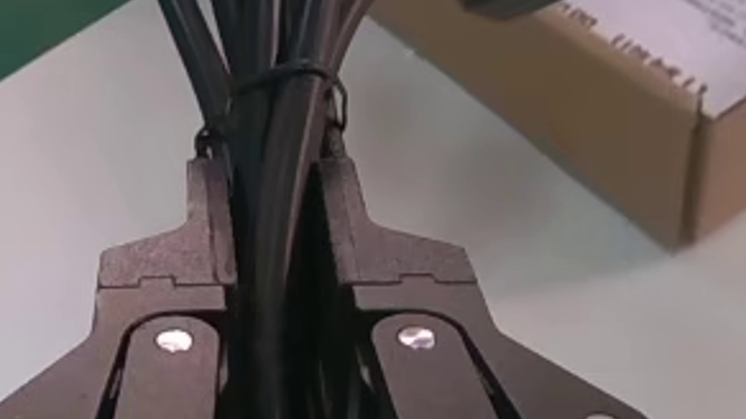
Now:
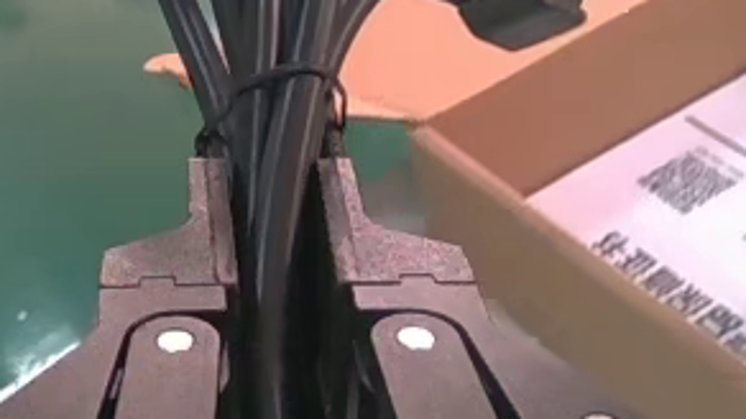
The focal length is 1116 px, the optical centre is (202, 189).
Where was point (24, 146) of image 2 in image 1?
out of view
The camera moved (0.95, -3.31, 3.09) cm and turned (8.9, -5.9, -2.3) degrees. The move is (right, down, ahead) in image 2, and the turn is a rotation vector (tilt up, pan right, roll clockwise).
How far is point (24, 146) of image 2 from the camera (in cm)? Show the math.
Match in image 1: out of view, so can't triangulate
Depth ~ 211.7 cm
